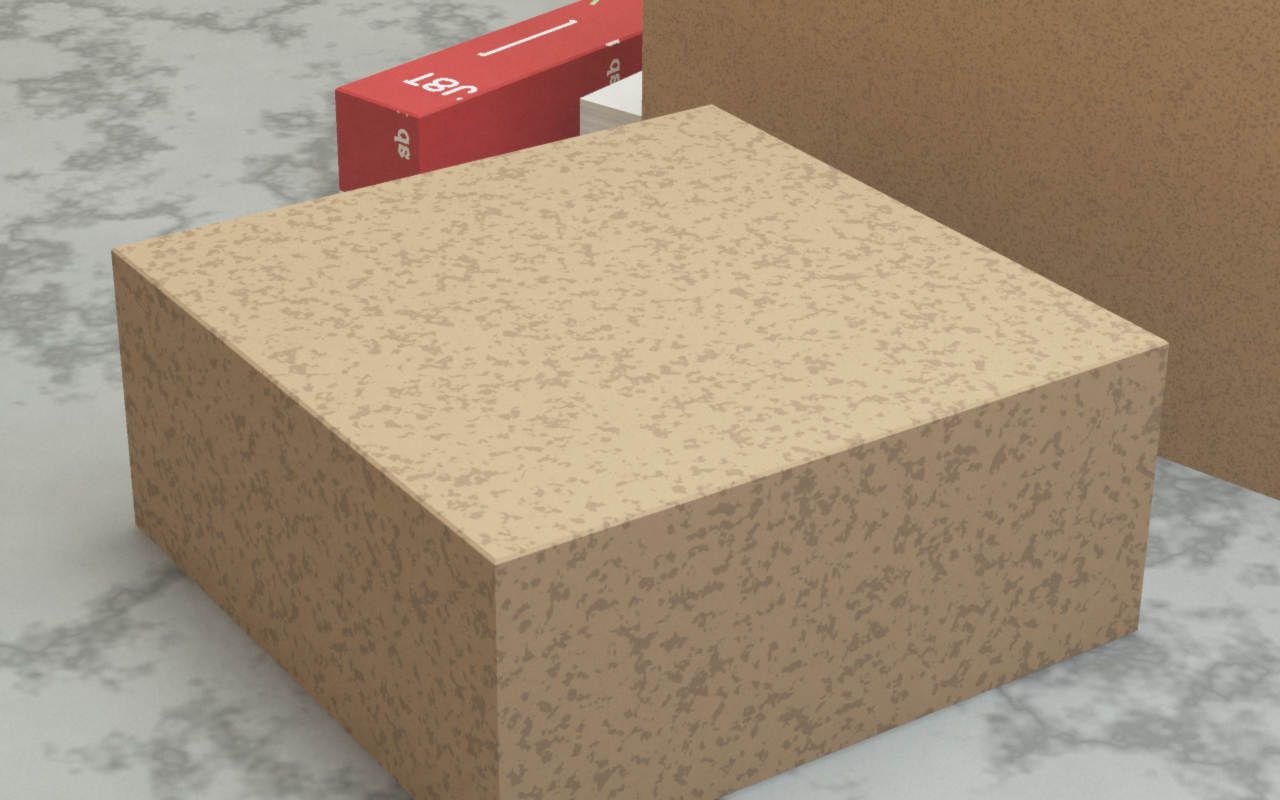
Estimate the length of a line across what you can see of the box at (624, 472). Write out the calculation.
Actual size ≈ 25.8 cm
Opposite edges: (189, 577), (1167, 343)
Apparent size = √((1167 − 189)² + (577 − 343)²) = 1006 px
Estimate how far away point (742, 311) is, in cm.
66.3
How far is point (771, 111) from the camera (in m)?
0.826
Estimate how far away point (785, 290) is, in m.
0.674
